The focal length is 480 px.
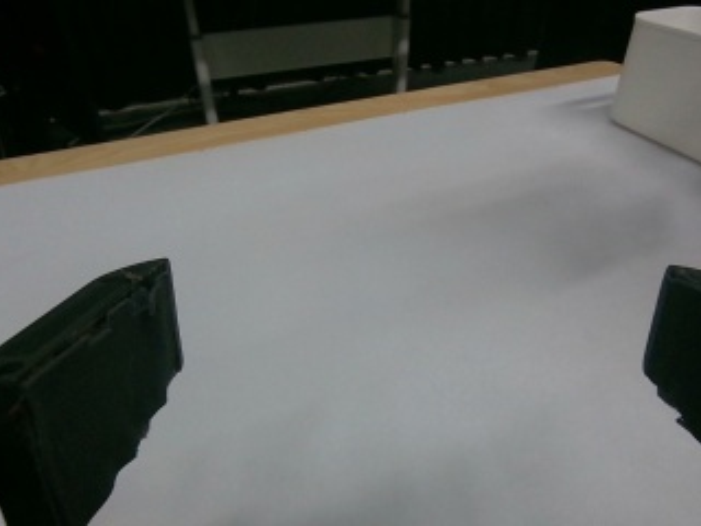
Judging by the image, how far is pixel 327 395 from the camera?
0.216 m

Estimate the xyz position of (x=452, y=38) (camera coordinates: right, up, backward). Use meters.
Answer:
(0.509, 1.118, -2.339)

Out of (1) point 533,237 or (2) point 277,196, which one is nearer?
(1) point 533,237

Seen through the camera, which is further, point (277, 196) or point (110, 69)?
point (110, 69)

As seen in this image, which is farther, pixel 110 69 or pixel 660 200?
pixel 110 69

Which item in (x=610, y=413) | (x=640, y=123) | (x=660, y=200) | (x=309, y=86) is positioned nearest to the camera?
(x=610, y=413)

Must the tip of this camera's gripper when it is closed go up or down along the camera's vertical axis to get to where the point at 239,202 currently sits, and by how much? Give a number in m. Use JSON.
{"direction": "up", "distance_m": 0.049}

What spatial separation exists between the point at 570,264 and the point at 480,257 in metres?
0.055

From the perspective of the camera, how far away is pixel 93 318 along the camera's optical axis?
0.070 m

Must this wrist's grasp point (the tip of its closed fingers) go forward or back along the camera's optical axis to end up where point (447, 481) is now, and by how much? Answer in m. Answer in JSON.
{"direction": "forward", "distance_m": 0.074}

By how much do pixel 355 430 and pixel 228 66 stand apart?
165.2 centimetres

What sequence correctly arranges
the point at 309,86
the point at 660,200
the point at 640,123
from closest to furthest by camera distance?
1. the point at 660,200
2. the point at 640,123
3. the point at 309,86

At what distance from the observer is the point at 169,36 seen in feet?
6.070

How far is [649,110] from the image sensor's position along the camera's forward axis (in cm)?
41.0

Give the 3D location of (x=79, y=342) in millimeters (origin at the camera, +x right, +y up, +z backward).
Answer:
(-37, -11, -65)

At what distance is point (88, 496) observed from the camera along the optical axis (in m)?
0.067

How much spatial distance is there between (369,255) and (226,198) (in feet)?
0.392

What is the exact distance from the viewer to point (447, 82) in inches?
87.81

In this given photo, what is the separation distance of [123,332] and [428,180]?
1.032ft

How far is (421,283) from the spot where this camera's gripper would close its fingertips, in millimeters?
165

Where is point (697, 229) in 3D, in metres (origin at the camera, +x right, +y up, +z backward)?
(0.240, 0.023, -0.318)

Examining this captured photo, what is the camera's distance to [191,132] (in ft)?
1.552

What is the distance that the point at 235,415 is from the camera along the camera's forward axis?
208mm

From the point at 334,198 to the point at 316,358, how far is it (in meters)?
0.146

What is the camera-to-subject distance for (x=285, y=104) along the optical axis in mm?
2023

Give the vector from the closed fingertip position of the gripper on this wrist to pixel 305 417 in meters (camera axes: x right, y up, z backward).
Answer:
(-0.034, -0.061, -0.095)

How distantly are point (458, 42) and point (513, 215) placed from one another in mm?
2349
